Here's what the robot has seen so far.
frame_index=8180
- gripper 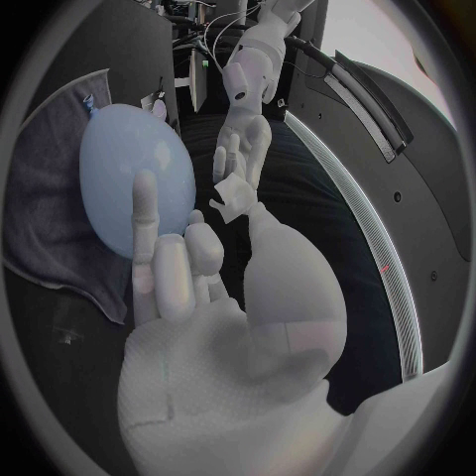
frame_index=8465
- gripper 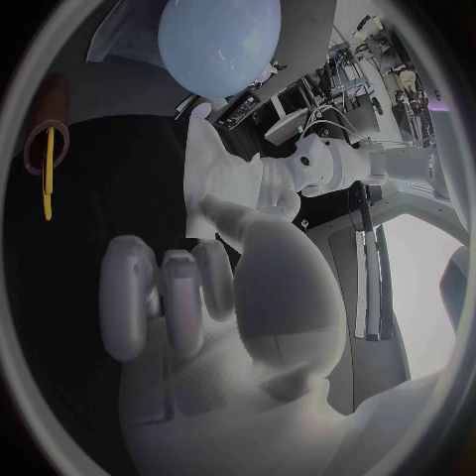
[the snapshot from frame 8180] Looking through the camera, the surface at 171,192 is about 144 mm away.
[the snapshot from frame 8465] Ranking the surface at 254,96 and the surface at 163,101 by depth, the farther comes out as the surface at 254,96.
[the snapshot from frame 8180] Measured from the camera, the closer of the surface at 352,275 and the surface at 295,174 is the surface at 352,275.
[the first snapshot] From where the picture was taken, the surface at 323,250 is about 824 mm away.
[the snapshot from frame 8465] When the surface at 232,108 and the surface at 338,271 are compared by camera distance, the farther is the surface at 338,271.
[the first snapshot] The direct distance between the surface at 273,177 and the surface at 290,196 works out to 221 mm.
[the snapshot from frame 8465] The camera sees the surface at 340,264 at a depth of 1511 mm.
